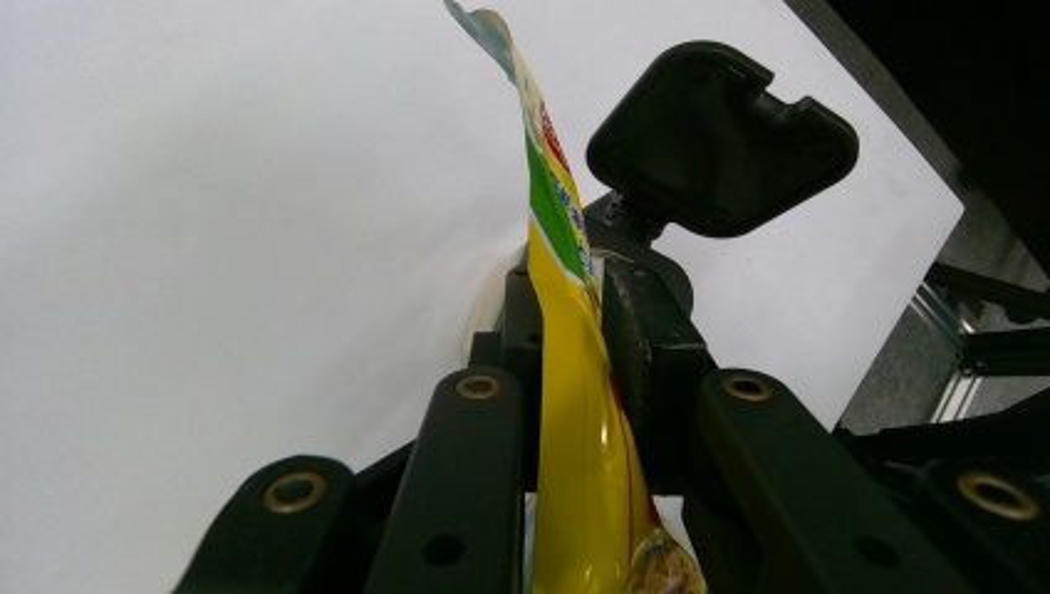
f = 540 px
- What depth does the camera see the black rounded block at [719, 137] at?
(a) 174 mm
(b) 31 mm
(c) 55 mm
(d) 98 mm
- a
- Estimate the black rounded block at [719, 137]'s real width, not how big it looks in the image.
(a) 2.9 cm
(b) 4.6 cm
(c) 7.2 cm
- c
